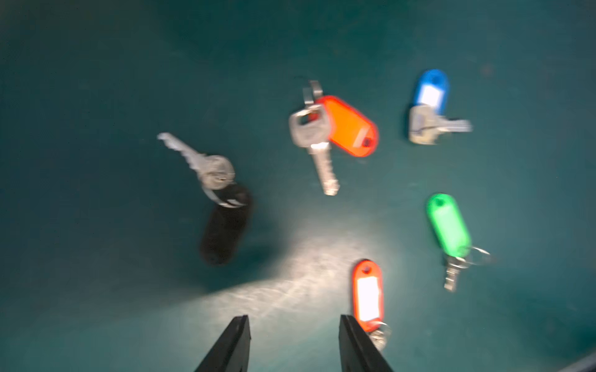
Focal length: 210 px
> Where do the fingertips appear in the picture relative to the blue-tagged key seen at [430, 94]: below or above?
Below.
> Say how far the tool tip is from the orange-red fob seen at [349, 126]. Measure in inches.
4in.
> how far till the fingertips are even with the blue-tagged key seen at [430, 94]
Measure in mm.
93mm.
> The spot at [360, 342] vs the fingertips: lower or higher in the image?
Lower.
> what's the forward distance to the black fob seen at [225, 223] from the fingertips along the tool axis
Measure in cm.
4cm.
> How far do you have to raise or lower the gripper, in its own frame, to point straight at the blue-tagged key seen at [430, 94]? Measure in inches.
Up: 3in.
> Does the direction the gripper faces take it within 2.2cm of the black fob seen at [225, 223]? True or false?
False.
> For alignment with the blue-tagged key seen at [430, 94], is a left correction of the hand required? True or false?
False.
